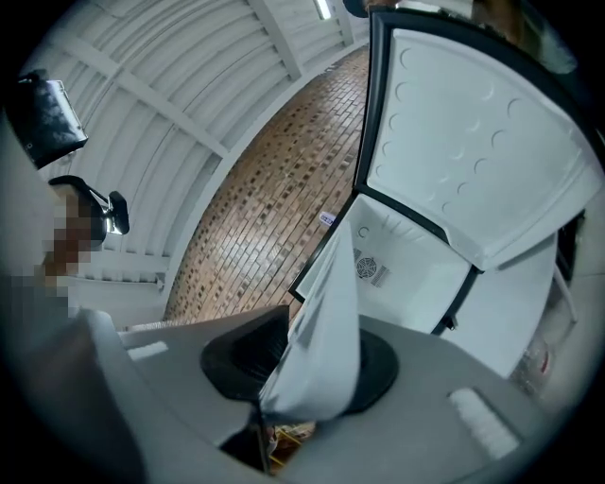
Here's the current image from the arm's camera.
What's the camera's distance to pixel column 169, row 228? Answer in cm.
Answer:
around 134.9 centimetres
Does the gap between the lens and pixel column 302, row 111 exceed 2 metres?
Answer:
no
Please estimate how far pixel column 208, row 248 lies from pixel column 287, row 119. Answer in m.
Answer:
around 1.401 metres
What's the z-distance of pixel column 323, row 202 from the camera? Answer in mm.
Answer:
around 854 millimetres
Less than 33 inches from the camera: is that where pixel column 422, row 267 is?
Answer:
yes
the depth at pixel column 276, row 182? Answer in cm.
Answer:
around 100.5 centimetres
